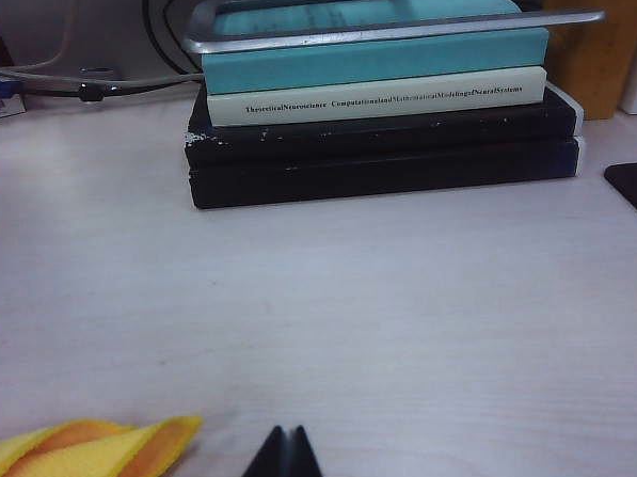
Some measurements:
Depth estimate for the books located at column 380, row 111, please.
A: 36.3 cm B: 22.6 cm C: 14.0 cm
A: 36.3 cm

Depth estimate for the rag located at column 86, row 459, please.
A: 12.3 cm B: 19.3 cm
B: 19.3 cm

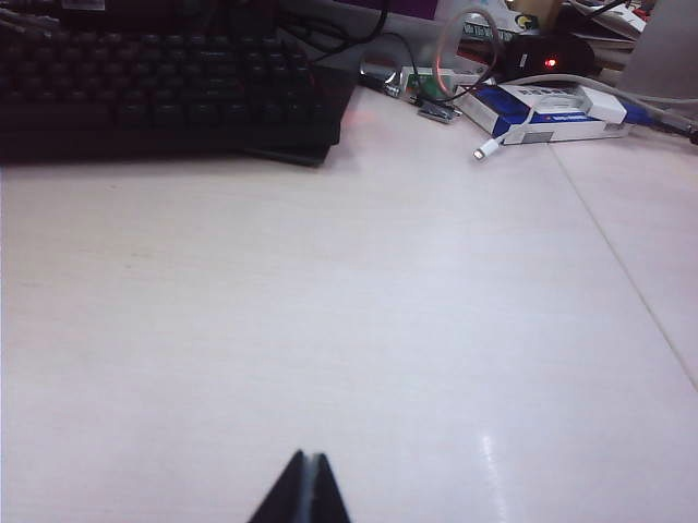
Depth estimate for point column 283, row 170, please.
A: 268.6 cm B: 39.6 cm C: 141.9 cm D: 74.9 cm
B: 39.6 cm

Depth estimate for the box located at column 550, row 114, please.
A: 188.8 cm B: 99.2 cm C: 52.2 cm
C: 52.2 cm

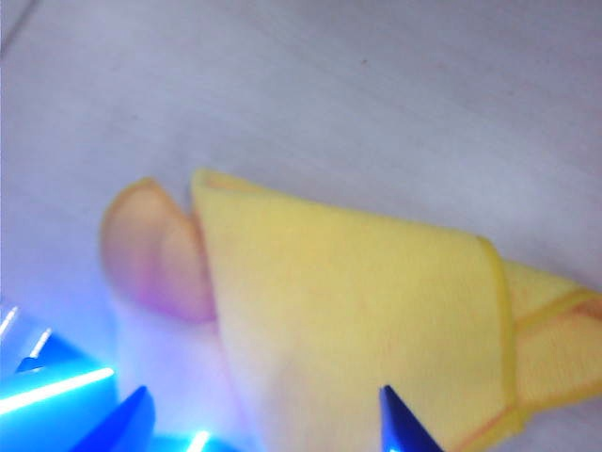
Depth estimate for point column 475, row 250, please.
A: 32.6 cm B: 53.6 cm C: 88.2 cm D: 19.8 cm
D: 19.8 cm

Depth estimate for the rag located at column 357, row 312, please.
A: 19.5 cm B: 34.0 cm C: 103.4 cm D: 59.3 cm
A: 19.5 cm

